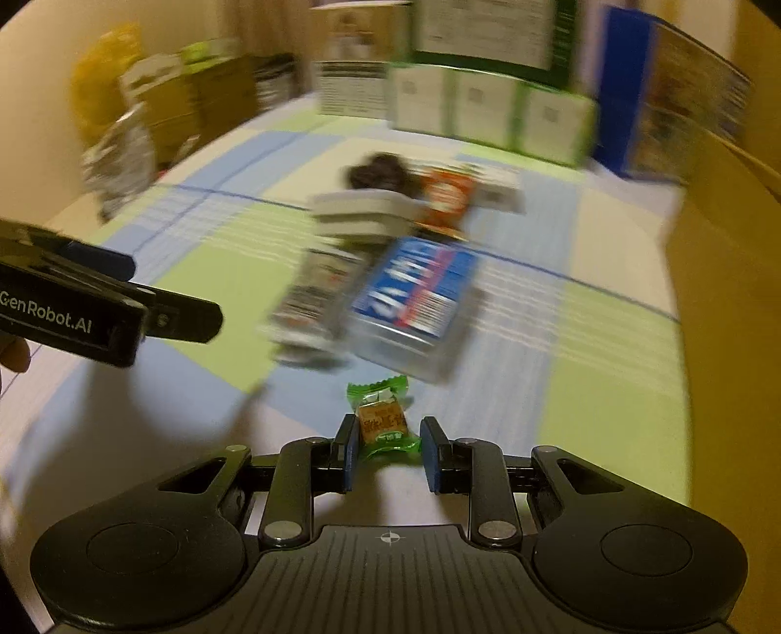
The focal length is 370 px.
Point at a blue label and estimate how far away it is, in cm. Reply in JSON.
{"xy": [419, 287], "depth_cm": 19.3}
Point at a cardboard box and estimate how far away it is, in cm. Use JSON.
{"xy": [155, 80], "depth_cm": 94.2}
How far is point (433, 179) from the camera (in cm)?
28.2
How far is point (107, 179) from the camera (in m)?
0.786
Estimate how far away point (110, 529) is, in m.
0.045
